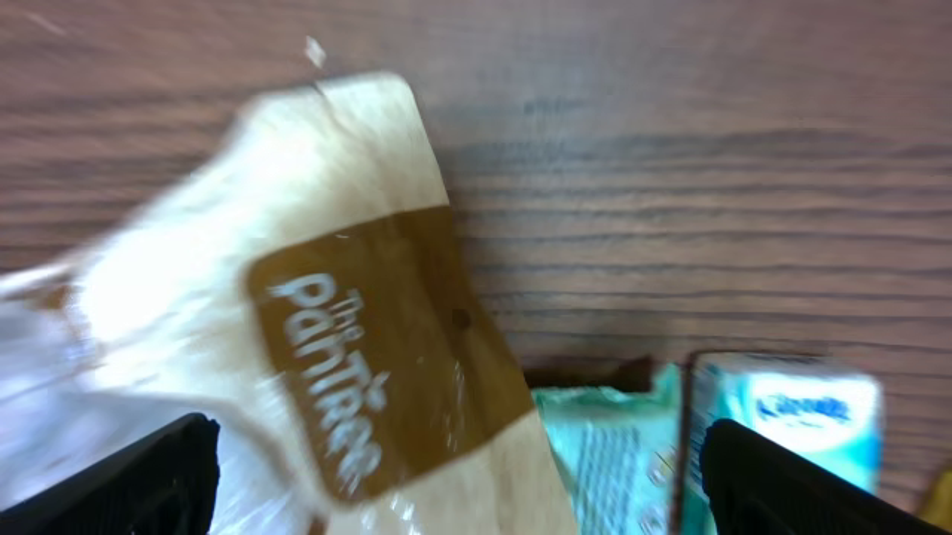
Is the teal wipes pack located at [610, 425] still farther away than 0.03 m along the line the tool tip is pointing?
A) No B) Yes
B)
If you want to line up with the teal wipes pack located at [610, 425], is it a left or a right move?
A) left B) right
B)
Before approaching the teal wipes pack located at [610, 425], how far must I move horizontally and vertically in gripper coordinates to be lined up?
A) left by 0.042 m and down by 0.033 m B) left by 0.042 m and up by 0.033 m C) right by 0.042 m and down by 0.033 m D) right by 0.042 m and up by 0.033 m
C)
